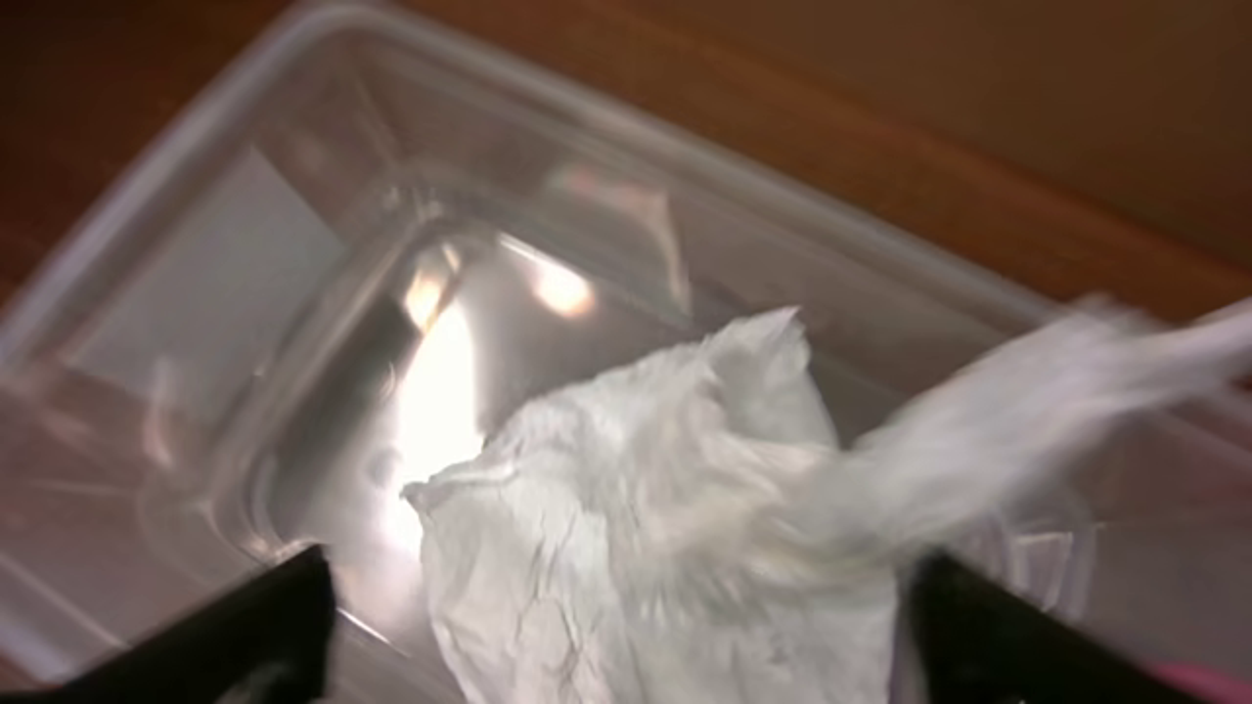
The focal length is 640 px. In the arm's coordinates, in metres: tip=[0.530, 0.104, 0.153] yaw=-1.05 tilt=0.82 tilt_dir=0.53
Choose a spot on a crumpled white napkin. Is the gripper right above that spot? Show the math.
Crumpled white napkin: at (666, 511)
Going straight down, the gripper lands at: (627, 587)
Gap right in the image ≈ 0.013 m
Gap up in the image ≈ 0.025 m
Image right, in the arm's axes = (cos(yaw), sin(yaw)) = (cos(-1.05), sin(-1.05)) = (0.498, -0.867)
Image up, in the arm's axes = (-sin(yaw), cos(yaw)) = (0.867, 0.498)
Move = gap right × image right + gap up × image up = 0.013 × (0.498, -0.867) + 0.025 × (0.867, 0.498) = (0.028, 0.001) m
Goal = tip + move = (0.530, 0.104) + (0.028, 0.001) = (0.558, 0.105) m
Length of the move = √(0.028² + 0.001²) = 0.028 m
Lined up (within 0.02 m)? 0.028 ≥ 0.02, so no
